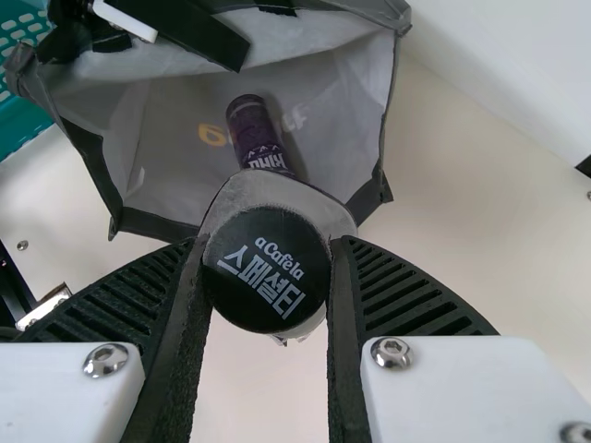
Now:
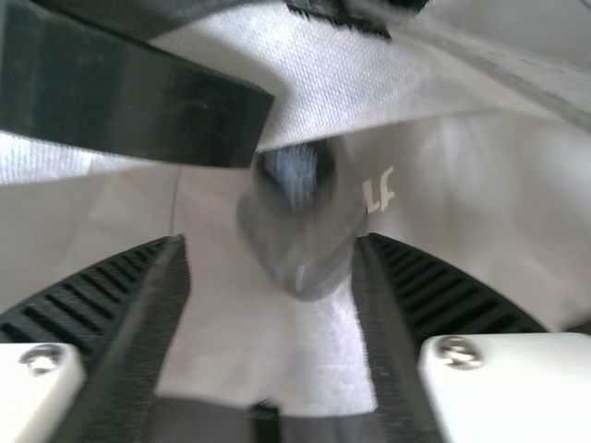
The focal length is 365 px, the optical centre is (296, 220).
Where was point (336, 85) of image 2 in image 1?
[273, 42]
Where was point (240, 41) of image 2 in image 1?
[239, 21]
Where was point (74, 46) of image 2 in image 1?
[196, 15]
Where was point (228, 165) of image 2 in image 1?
[233, 68]
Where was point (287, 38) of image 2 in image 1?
[256, 22]
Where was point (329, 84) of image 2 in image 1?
[271, 42]
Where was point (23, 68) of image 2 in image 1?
[183, 20]
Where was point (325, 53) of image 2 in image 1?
[270, 29]
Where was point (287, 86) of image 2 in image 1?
[255, 40]
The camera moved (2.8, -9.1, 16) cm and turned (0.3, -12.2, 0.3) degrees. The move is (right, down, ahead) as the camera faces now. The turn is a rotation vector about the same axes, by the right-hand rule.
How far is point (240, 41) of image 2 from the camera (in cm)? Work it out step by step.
Same point in image 1: (239, 21)
Lens distortion: small
Without the rotation = (239, 21) rotated by (-0.3, 12.2, -0.3) degrees = (316, 26)
Parallax in x = 316 - 240 = 76 px
Pixels from centre = 316 - 296 = 20 px
Depth = (focal length * move right - pixels from centre * move ahead) / parallax = (365 * 2.8 - 20 * 16) / 76 = (1022 - 320) / 76 = 702 / 76 = 9.2 cm
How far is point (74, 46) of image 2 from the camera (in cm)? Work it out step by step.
Same point in image 1: (196, 15)
Lens distortion: small
Without the rotation = (196, 15) rotated by (-0.3, 12.2, -0.3) degrees = (275, 25)
Parallax in x = 275 - 74 = 201 px
Pixels from centre = 275 - 296 = -21 px
Depth = (focal length * move right - pixels from centre * move ahead) / parallax = (365 * 2.8 - (-21) * 16) / 201 = (1022 - (-336)) / 201 = 1358 / 201 = 6.8 cm
